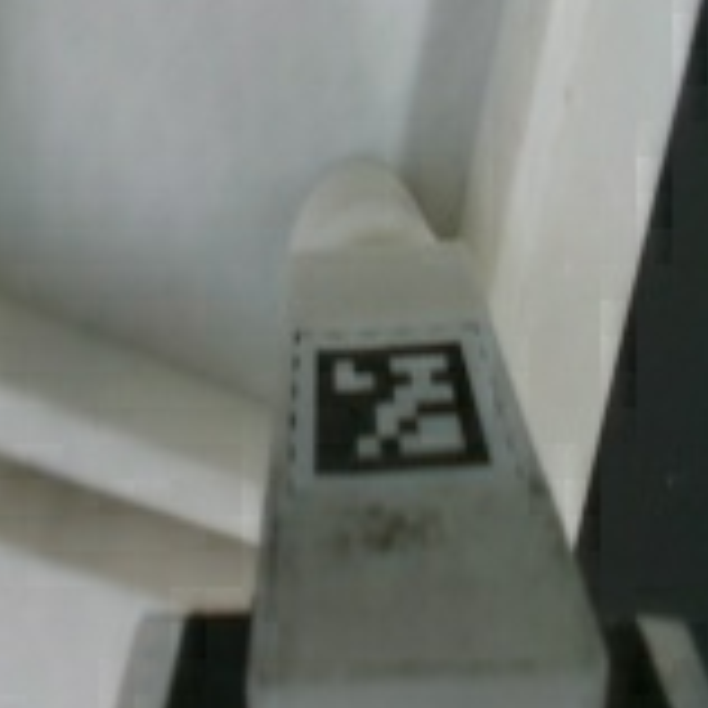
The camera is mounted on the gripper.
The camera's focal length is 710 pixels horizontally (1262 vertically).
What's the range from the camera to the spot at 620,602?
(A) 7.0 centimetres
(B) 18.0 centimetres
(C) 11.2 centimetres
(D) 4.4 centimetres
B
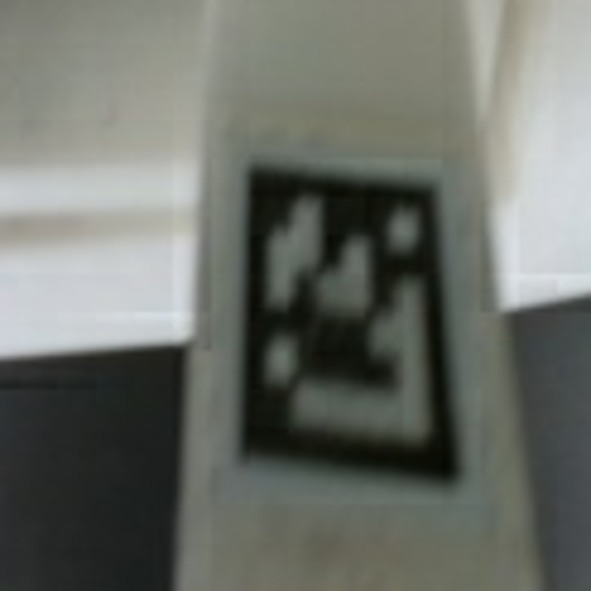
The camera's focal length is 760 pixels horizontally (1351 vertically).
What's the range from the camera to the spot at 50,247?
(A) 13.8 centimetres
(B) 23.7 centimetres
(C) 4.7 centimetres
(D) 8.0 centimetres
A
